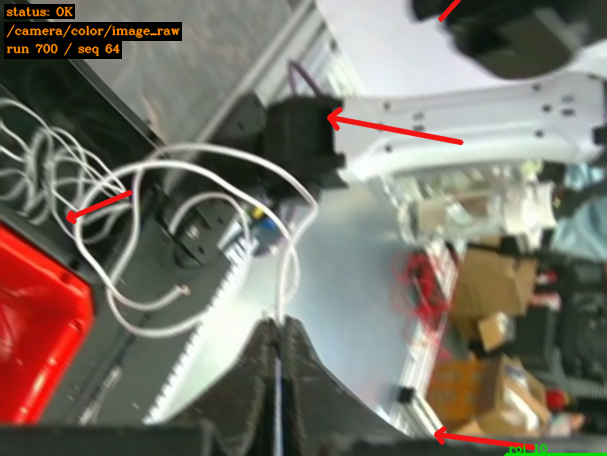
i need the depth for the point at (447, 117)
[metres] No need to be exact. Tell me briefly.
It's roughly 0.41 metres from the lens.
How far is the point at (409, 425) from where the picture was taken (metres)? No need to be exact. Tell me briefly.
Approximately 0.81 metres.
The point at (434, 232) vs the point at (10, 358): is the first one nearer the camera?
no
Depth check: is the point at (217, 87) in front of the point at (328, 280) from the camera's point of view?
yes
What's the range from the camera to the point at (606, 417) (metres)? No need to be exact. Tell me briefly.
About 3.96 metres from the camera.
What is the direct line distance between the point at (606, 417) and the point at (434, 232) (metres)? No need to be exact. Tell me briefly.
Looks like 3.98 metres.
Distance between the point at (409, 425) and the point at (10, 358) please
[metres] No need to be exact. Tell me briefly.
I'd say 0.63 metres.
